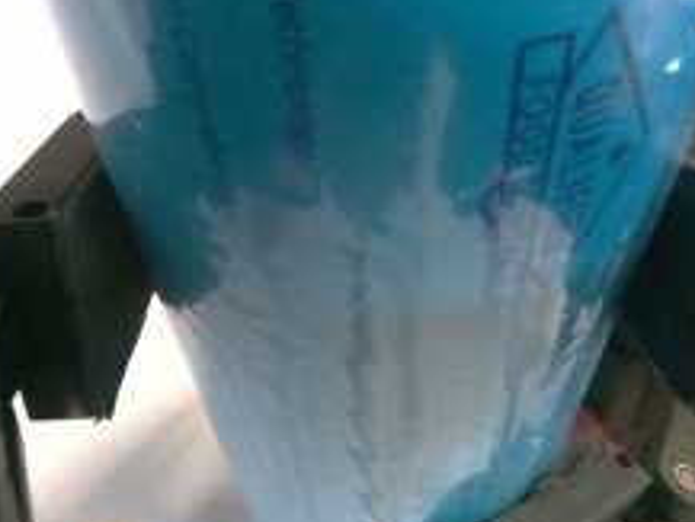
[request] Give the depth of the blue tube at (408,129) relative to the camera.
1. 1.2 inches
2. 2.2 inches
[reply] 2
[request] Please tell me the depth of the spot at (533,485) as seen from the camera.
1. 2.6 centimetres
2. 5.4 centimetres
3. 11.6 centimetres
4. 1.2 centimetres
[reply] 3
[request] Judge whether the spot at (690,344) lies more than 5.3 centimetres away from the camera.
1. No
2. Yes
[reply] 2
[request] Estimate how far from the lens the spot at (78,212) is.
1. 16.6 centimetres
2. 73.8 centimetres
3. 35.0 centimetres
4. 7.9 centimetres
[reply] 4
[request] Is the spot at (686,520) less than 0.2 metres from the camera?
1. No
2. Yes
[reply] 2
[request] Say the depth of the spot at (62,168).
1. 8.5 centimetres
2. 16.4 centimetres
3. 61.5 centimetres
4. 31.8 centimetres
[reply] 1
